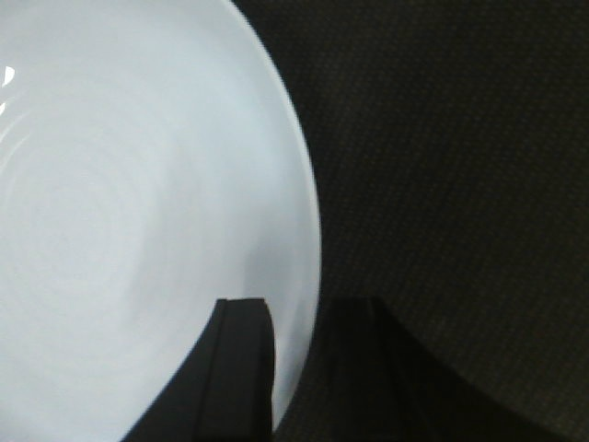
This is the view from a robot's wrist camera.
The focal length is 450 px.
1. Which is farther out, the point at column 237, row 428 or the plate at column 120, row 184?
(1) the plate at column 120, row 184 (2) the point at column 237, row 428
1
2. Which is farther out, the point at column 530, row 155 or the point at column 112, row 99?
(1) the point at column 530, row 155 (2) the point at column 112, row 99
2
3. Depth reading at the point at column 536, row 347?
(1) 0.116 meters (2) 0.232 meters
1
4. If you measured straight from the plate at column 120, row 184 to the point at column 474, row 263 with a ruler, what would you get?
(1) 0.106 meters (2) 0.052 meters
1
